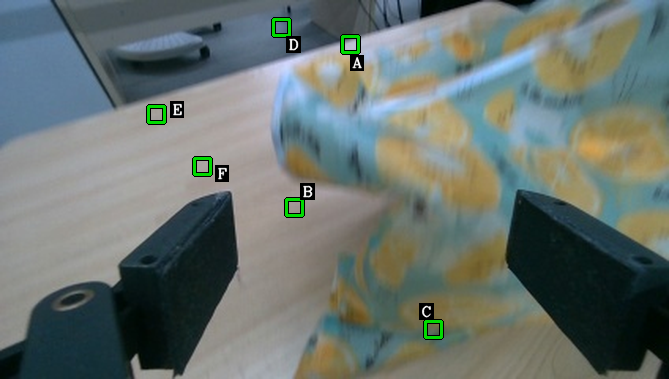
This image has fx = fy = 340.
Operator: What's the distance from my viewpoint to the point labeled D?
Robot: 1.94 meters
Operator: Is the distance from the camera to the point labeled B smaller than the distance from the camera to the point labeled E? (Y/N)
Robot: Y
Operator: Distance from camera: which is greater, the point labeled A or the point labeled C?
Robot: the point labeled A
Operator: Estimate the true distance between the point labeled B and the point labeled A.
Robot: 0.32 meters
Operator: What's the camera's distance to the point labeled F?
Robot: 0.34 meters
